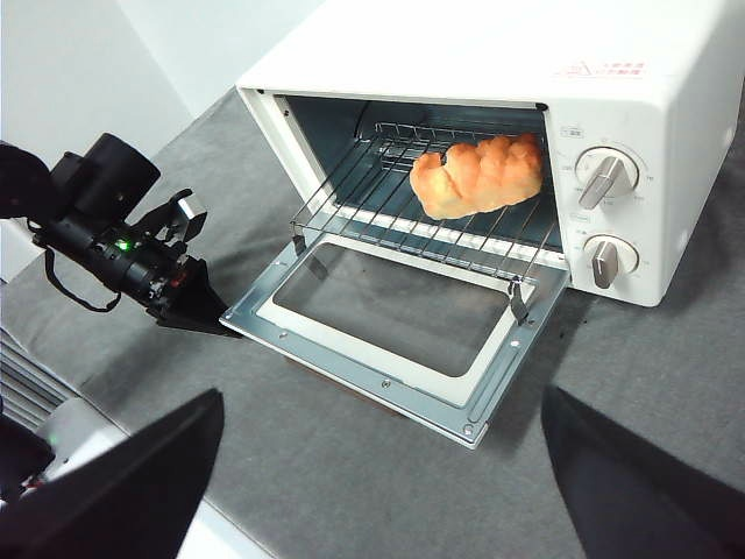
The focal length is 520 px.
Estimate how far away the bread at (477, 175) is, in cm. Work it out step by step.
Actual size: about 10.4 cm
Opposite edges: (413, 190), (540, 162)
Size in the image = sqrt((540 - 413)^2 + (190 - 162)^2) = 130 px
Depth = focal length * actual size / size in the image = 520 * 10.4 / 130 = 41.6 cm
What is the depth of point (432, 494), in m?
0.381
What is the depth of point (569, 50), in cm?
32.3
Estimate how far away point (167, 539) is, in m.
0.097
